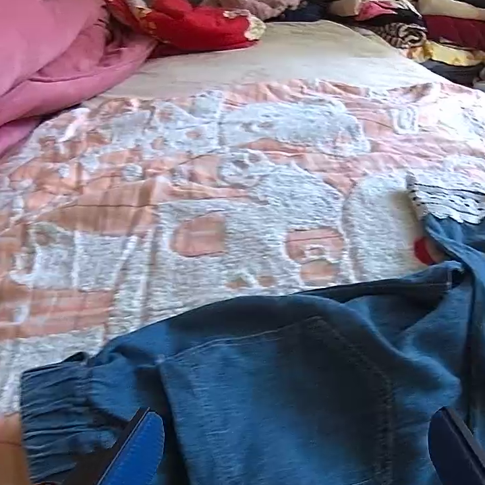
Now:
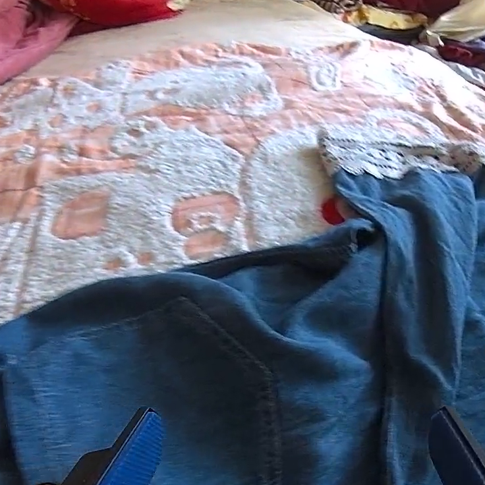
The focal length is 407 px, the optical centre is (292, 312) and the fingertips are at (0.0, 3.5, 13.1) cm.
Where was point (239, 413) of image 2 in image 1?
[361, 413]
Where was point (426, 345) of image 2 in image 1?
out of view
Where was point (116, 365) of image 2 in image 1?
[258, 369]
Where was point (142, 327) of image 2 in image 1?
[280, 339]
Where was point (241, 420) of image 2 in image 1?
[363, 418]
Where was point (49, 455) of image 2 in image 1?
[207, 439]
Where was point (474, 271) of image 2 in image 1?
out of view
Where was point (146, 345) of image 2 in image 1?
[283, 354]
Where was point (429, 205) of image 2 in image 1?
out of view
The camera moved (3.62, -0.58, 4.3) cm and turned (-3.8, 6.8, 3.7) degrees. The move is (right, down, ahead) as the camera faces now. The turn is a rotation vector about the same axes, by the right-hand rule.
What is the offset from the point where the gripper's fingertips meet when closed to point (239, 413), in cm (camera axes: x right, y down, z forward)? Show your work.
Match in image 1: (361, 413)
Lens distortion: small
Without the rotation = (361, 413) rotated by (3.8, -6.8, -3.7) degrees = (317, 381)
Parallax in x = 317 - 239 = 78 px
Pixels from centre = 317 - 292 = 25 px
Depth = (focal length × move right - pixels from centre × move ahead) / parallax = (407 × 3.62 - 25 × 4.3) / 78 = (1473.34 - 107.5) / 78 = 1365.84 / 78 = 17.5 cm
Right of the camera = (x - centre x) × depth / focal length = (239 - 292) × 17.5 / 407 = -2.3 cm
Down from the camera = (y - centre y) × depth / focal length = (413 - 312) × 17.5 / 407 = 4.3 cm
Offset = (right, down, depth) - fingertips = (-2.3, 4.3, 17.5) - (0.0, 3.5, 13.1) = (-2.3, 0.8, 4.4) cm
If I closed now, would that point be between the fingertips? no
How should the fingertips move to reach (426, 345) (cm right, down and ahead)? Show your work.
Match in image 1: out of view, so can't triangulate
Estimated depth ≈ 19.2 cm
Right of the camera ≈ 6.6 cm
Down from the camera ≈ 1.6 cm
Offset = (right, down, depth) - fingertips = (6.6, 1.6, 19.2) - (0.0, 3.5, 13.1) = (6.6, -1.9, 6.1) cm
If I closed now, would that point be between the fingertips? no
